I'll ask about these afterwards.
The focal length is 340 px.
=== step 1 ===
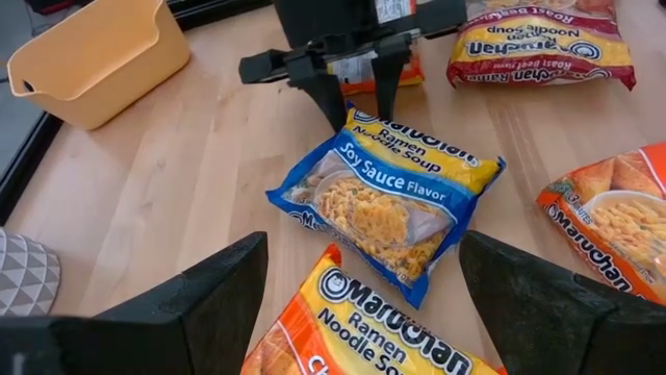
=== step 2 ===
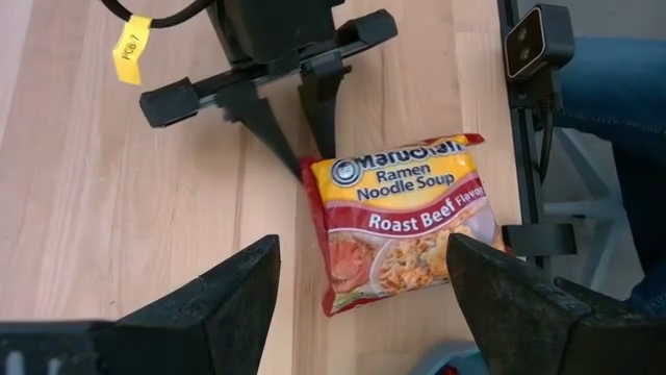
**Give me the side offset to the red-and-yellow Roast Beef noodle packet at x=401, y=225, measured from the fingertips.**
34 mm right.

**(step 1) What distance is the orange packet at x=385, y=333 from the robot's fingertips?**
102 mm.

